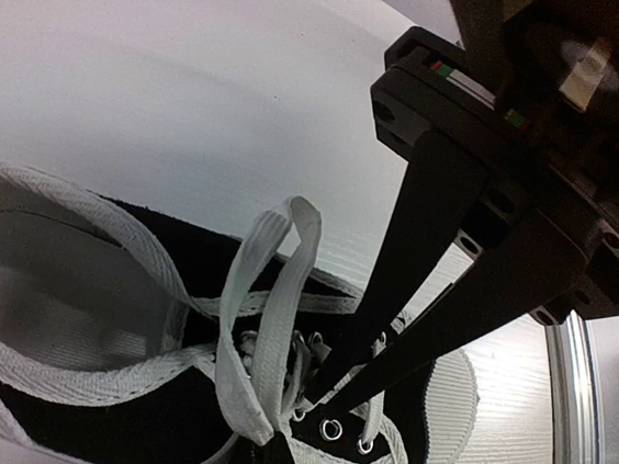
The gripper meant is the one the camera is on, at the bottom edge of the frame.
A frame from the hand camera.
The shoe lies roughly 0.05 metres from the fingertips.
